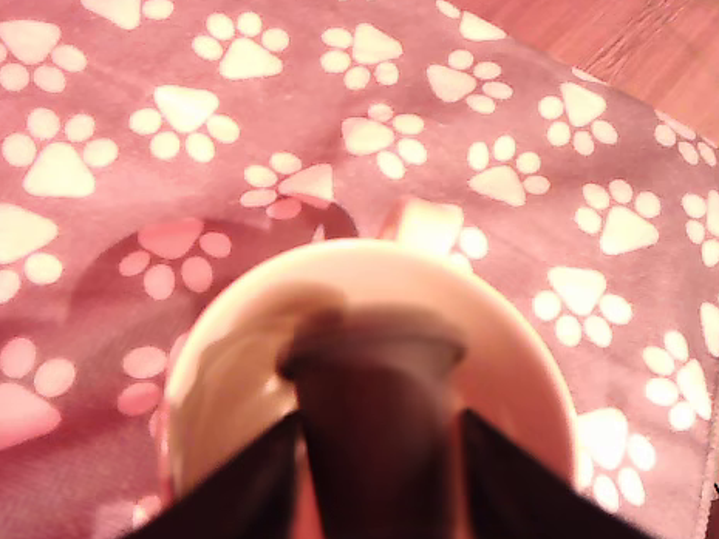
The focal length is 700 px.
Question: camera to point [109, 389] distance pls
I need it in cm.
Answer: 19.5 centimeters

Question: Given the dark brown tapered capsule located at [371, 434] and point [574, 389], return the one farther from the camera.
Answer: point [574, 389]

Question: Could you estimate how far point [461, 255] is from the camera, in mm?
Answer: 238 millimeters

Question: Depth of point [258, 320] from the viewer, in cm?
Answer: 14.9 centimeters

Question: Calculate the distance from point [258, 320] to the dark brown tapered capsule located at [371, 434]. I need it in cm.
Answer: 4.8 centimeters

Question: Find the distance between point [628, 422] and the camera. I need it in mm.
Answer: 230 millimeters

